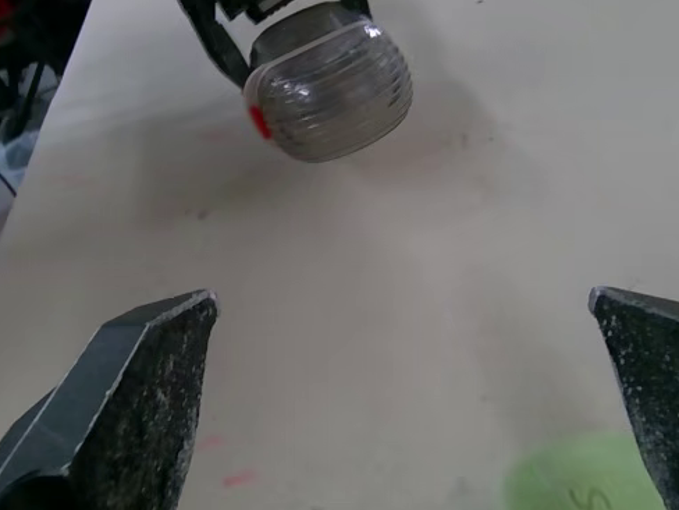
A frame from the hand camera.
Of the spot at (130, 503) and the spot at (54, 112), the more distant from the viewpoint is the spot at (54, 112).
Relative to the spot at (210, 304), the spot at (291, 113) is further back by 5.5 inches.
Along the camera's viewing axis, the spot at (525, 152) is 10.9 inches out.
